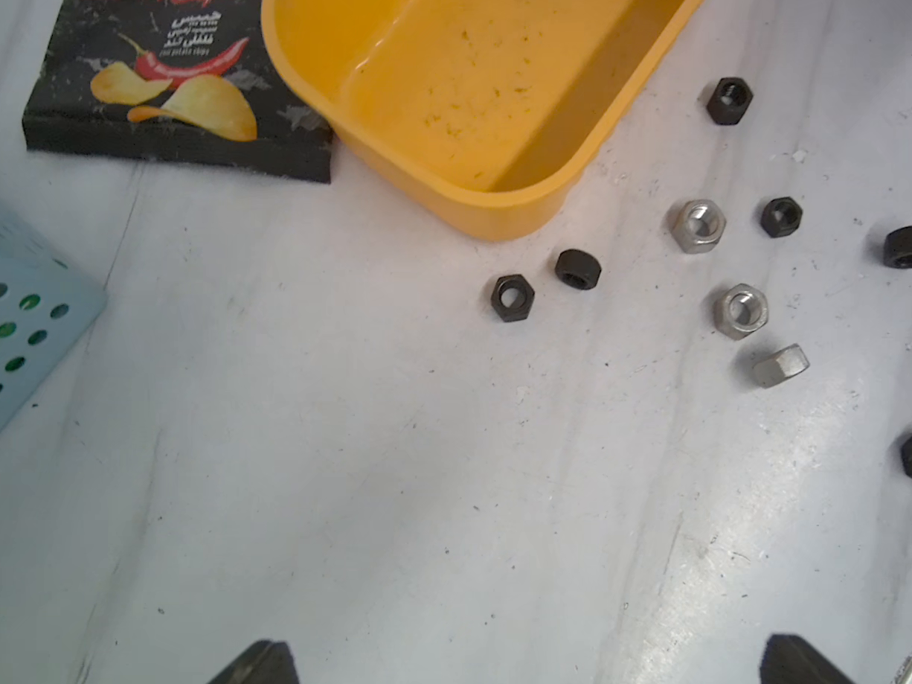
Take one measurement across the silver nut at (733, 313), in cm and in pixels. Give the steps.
Physical size ≈ 2.9 cm
Opposite edges: (715, 323), (765, 298)
Apparent size = sqrt((765 - 715)^2 + (323 - 298)^2) = 56 px
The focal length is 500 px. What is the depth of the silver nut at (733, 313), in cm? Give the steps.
Depth = focal length * physical size / apparent size = 500 * 2.9 / 56 = 25.9 cm
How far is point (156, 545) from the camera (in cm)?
24.2
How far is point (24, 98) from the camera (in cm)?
27.1
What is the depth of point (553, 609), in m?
0.244
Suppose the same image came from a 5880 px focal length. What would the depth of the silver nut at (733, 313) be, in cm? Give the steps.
Depth = focal length * physical size / apparent size = 5880 * 2.9 / 56 = 304.5 cm
